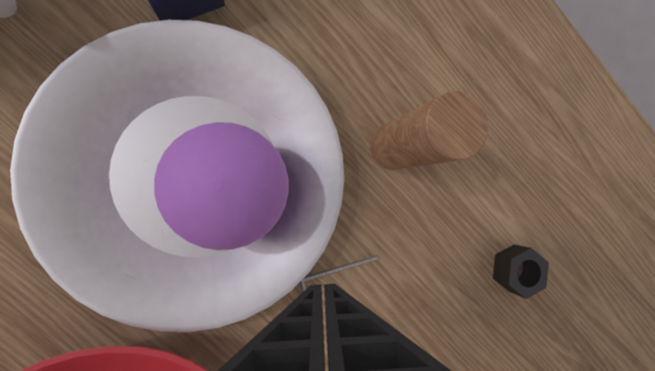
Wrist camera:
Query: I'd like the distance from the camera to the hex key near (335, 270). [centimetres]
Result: 22.0
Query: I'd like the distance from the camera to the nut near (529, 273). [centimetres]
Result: 24.7
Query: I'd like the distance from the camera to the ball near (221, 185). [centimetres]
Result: 14.0
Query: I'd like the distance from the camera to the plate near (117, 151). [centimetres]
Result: 19.3
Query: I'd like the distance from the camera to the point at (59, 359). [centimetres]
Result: 15.4
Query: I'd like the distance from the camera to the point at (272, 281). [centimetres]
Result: 19.7
